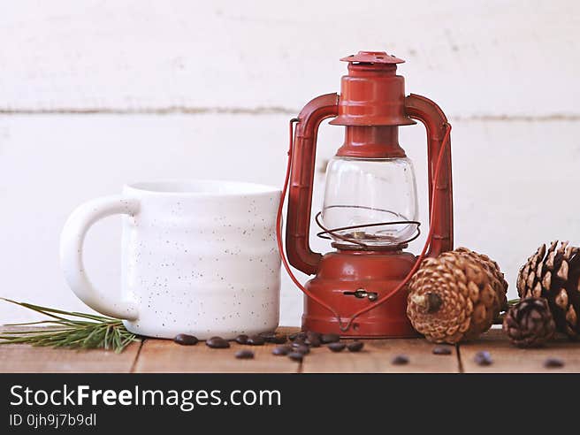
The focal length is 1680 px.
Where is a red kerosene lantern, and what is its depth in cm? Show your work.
Location: (364, 202)
Edges: (351, 335), (380, 51)
Size in the image = sqrt((380 - 351)**2 + (335 - 51)**2) = 285 px
Real size ~ 17.8 cm
Distance from the camera = focal length * real size / size in the image = 1680 * 17.8 / 285 = 104.9 cm
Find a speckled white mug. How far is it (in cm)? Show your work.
Location: (185, 258)
Edges: (59, 249), (278, 263)
Size in the image = sqrt((278 - 59)**2 + (263 - 249)**2) = 219 px
Real size ~ 13.3 cm
Distance from the camera = focal length * real size / size in the image = 1680 * 13.3 / 219 = 102.0 cm
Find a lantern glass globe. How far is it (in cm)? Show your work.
Location: (370, 200)
Edges: (324, 190), (417, 210)
Size in the image = sqrt((417 - 324)**2 + (210 - 190)**2) = 95 px
Real size ~ 6.0 cm
Distance from the camera = focal length * real size / size in the image = 1680 * 6.0 / 95 = 106.1 cm
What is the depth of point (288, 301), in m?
1.410
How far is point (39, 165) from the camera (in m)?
1.397
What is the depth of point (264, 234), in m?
1.035
